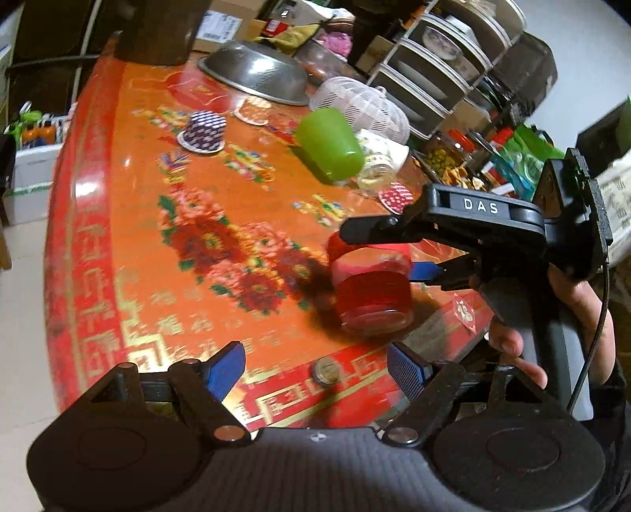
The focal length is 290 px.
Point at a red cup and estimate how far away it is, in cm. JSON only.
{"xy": [369, 276], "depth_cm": 18.7}
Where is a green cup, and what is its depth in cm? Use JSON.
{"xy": [325, 136], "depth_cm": 32.5}
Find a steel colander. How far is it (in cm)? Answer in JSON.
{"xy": [255, 68], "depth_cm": 41.4}
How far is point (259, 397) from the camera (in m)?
0.163
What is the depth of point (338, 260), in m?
0.196
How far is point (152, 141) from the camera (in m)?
0.236
